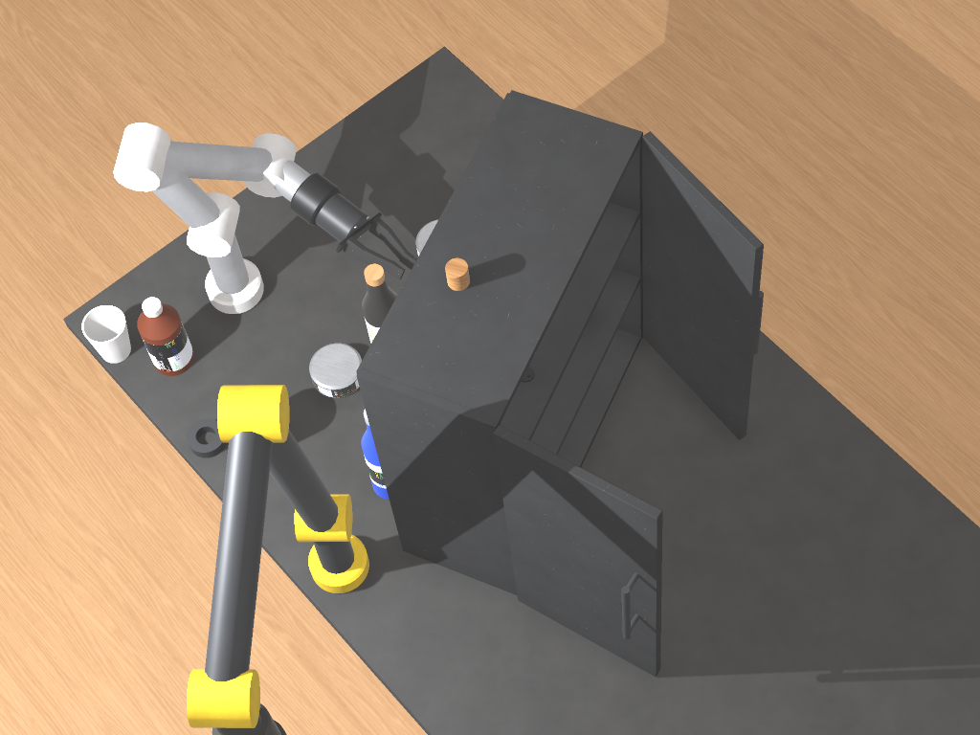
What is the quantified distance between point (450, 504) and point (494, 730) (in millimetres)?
352

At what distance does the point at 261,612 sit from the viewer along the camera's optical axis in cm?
380.7

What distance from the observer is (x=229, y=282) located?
3189 mm

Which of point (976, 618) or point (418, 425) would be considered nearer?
point (418, 425)

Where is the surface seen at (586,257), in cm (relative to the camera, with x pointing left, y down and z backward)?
(-13.7, -15.6, -281.0)

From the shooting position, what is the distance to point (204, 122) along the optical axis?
4.395 metres

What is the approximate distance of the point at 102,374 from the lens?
409.3 centimetres

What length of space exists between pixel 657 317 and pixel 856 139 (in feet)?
4.510

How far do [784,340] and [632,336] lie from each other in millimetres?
942

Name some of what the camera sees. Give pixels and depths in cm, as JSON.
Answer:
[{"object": "can", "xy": [335, 369], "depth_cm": 313.7}, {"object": "bottle", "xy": [165, 338], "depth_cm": 309.3}]

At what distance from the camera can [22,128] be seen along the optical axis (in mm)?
4422

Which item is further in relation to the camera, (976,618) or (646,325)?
(646,325)

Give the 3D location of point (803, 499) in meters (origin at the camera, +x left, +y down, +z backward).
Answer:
(-0.477, 0.200, -3.008)

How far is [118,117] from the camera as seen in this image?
14.499ft

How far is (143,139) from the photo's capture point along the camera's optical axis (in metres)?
2.923

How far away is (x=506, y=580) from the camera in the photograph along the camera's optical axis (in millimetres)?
2928

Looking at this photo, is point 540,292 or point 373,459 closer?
point 540,292

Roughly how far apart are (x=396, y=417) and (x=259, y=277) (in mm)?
724
